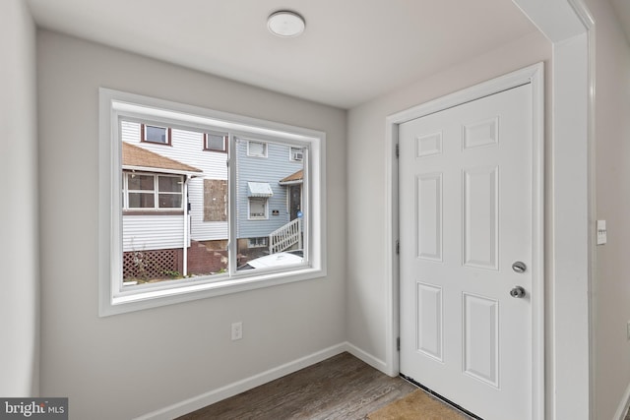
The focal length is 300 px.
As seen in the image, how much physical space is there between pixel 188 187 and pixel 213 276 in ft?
2.35

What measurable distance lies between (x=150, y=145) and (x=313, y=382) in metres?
2.20

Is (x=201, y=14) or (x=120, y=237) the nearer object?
(x=201, y=14)

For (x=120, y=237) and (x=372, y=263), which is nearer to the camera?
(x=120, y=237)

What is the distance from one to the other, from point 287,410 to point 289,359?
494 mm

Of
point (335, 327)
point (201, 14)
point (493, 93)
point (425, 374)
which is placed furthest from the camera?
point (335, 327)

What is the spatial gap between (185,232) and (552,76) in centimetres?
243

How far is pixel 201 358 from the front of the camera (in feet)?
6.97

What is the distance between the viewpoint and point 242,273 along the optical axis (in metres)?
2.46

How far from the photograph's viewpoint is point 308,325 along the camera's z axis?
2.70 m

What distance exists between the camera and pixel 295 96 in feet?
8.57

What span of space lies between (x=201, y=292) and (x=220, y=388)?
2.42ft

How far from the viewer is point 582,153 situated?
1.32 metres

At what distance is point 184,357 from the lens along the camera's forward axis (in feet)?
6.75

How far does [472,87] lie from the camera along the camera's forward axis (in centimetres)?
194

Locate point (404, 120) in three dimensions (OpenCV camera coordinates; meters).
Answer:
(0.72, -0.72, 2.41)

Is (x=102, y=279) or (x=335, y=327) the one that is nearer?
(x=102, y=279)

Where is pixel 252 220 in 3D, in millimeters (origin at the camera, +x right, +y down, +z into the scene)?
(-535, 93, 2564)

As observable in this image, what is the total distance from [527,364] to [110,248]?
255 cm

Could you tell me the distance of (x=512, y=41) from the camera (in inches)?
69.0

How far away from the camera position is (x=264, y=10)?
149 cm

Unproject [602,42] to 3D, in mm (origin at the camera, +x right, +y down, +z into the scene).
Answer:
(1427, -830, 1485)

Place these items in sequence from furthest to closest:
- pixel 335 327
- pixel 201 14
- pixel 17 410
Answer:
pixel 335 327
pixel 201 14
pixel 17 410
